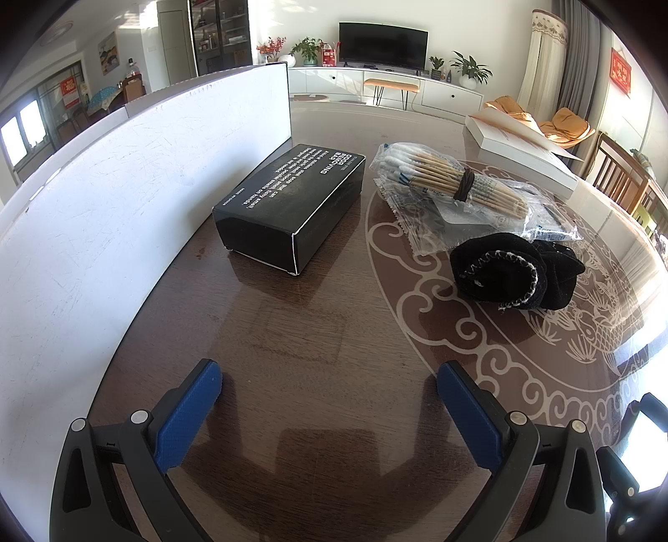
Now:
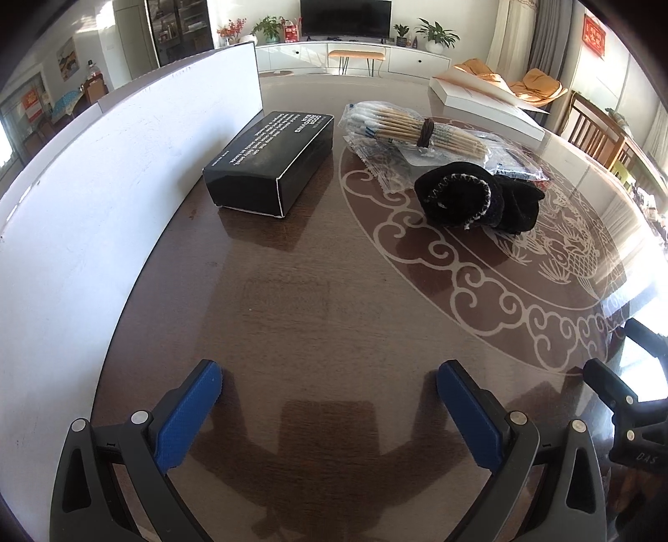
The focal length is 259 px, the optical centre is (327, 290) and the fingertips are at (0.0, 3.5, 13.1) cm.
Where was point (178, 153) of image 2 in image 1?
[189, 182]
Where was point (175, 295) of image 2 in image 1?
[173, 345]
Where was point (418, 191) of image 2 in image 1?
[453, 262]
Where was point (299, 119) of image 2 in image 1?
[327, 156]
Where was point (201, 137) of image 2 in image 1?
[216, 166]
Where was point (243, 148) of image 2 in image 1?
[260, 187]
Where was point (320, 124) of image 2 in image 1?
[350, 166]
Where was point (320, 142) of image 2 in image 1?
[348, 186]
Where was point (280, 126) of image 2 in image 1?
[305, 163]
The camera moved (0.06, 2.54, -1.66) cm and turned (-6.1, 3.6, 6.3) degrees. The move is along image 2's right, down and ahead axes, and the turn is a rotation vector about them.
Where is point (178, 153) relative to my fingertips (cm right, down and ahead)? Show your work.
Same point in image 1: (189, 182)
Lens distortion: too large to triangulate
Estimated depth ≈ 15.6 cm
Right of the camera ≈ -11.6 cm
Down from the camera ≈ -10.7 cm
Offset = (right, down, depth) - fingertips = (-11.6, -10.7, 15.6) - (0.0, 3.5, 13.1) = (-11.6, -14.2, 2.5) cm
Would closing now pinch that exact spot? no
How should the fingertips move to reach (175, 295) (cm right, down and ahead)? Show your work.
Same point in image 1: (173, 345)
Lens distortion: too large to triangulate
Estimated depth ≈ 13.9 cm
Right of the camera ≈ -9.2 cm
Down from the camera ≈ 0.3 cm
Offset = (right, down, depth) - fingertips = (-9.2, 0.3, 13.9) - (0.0, 3.5, 13.1) = (-9.2, -3.2, 0.8) cm
Would closing now pinch that exact spot? no
